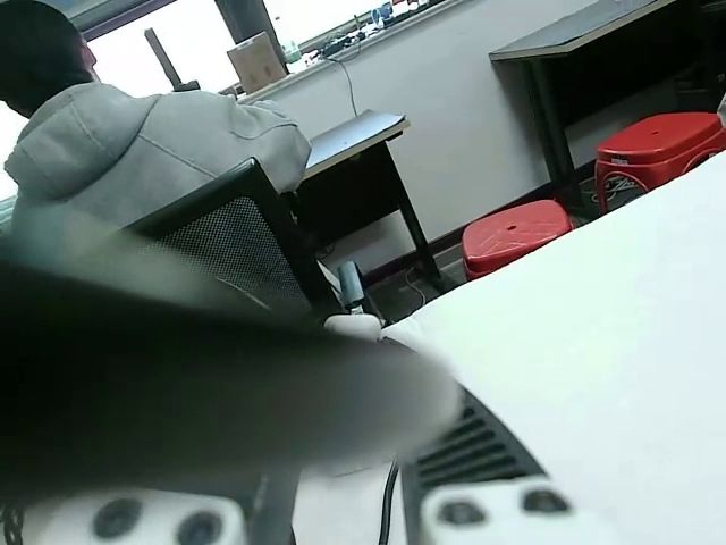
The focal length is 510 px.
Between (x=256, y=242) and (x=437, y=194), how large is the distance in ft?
4.48

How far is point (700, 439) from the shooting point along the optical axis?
27.0 cm

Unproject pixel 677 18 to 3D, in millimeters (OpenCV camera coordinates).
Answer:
(1056, -884, 1777)

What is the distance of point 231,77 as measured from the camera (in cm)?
178.3

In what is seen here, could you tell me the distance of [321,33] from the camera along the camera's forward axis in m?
1.78

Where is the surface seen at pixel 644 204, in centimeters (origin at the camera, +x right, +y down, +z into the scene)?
(25.8, -6.5, 48.9)

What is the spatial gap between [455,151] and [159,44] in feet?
3.51

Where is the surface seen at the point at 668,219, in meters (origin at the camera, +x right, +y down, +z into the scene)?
(0.260, -0.047, 0.454)

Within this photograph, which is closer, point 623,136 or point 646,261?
point 646,261

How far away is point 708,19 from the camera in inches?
63.67

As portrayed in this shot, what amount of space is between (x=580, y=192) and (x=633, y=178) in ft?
1.95

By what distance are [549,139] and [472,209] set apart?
16.43 inches

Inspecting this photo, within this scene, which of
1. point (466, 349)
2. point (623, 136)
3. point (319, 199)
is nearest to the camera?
point (466, 349)

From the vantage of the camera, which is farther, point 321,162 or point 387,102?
point 387,102

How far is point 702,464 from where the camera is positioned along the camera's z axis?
0.26 m

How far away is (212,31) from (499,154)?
109.8 cm

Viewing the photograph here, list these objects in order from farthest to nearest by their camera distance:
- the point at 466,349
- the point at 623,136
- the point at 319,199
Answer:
the point at 319,199, the point at 623,136, the point at 466,349

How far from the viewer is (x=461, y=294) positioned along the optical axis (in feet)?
1.59

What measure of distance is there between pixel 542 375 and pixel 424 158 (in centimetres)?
160.3

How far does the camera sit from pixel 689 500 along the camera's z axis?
246mm

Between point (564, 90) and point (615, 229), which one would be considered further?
point (564, 90)

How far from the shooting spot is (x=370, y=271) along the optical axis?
2.01 meters

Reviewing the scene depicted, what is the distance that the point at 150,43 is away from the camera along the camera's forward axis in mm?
1680
